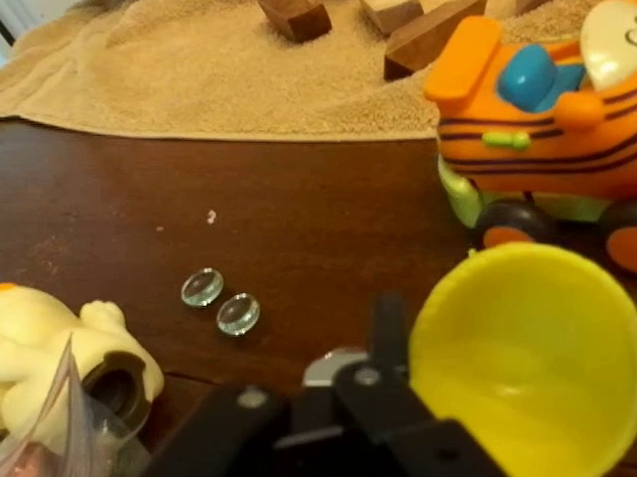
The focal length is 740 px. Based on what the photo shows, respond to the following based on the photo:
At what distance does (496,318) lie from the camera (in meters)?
0.17

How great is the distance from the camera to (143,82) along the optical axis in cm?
53.3

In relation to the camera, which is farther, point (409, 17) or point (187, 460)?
point (409, 17)

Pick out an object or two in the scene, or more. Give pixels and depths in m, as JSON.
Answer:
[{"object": "dark table", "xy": [311, 197], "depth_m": 0.354}, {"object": "pale rabbit-like toy", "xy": [8, 352], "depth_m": 0.260}]

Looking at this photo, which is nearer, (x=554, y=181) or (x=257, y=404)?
(x=257, y=404)

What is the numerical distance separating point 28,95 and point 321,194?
39.5 centimetres

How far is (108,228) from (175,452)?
12.84 inches

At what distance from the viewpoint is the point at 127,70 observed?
0.56 m

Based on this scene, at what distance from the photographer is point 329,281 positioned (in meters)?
0.30

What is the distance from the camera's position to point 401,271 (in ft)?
0.94

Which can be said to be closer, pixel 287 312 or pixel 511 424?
pixel 511 424

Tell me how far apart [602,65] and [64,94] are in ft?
1.56

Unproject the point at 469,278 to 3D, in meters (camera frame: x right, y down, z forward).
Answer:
(0.034, 0.009, 0.165)

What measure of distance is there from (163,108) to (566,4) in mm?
265

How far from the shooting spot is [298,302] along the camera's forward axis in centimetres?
30.1

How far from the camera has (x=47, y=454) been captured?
209 mm

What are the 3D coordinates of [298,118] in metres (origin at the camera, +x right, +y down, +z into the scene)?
(-0.010, -0.065, 0.404)

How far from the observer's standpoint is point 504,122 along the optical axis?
248 mm
